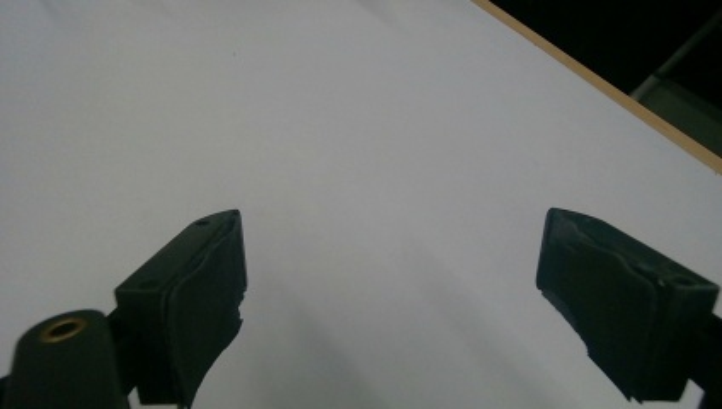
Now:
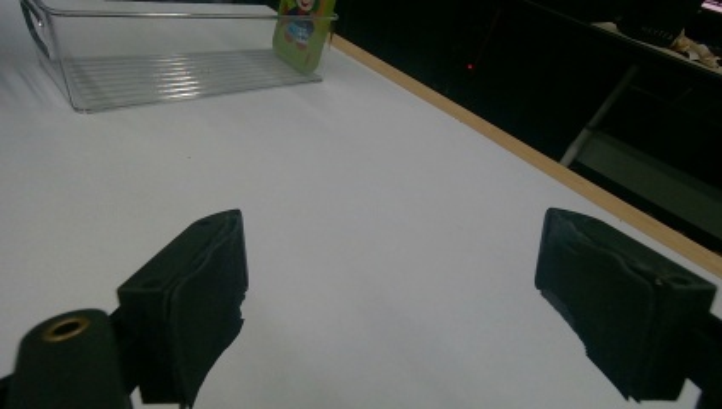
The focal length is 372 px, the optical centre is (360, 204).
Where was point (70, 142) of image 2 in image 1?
[103, 26]
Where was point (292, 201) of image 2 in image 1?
[349, 114]
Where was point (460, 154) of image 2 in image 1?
[535, 81]
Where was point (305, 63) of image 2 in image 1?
out of view
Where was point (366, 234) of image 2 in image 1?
[433, 158]
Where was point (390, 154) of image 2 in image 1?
[457, 73]
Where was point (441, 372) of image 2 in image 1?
[517, 317]
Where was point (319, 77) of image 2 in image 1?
out of view
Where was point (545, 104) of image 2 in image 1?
[610, 45]
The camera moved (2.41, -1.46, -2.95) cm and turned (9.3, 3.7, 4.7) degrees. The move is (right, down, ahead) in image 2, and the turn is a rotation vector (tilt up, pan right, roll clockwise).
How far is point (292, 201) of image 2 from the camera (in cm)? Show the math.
In image 1: (349, 114)
Lens distortion: small
With the camera's turn undone = (349, 114) rotated by (-9.3, -3.7, -4.7) degrees = (321, 178)
Parallax in x = 321 - 292 = 29 px
Pixels from centre = 321 - 360 = -39 px
Depth = (focal length * move right - pixels from centre * move ahead) / parallax = (372 * 2.41 - (-39) * (-2.95)) / 29 = (896.52 - 115.05) / 29 = 781.47 / 29 = 26.9 cm
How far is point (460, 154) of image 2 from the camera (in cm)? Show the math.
In image 1: (535, 81)
Lens distortion: small
With the camera's turn undone = (535, 81) rotated by (-9.3, -3.7, -4.7) degrees = (493, 135)
Parallax in x = 493 - 460 = 33 px
Pixels from centre = 493 - 360 = 133 px
Depth = (focal length * move right - pixels from centre * move ahead) / parallax = (372 * 2.41 - 133 * (-2.95)) / 33 = (896.52 - (-392.35)) / 33 = 1288.87 / 33 = 39.1 cm
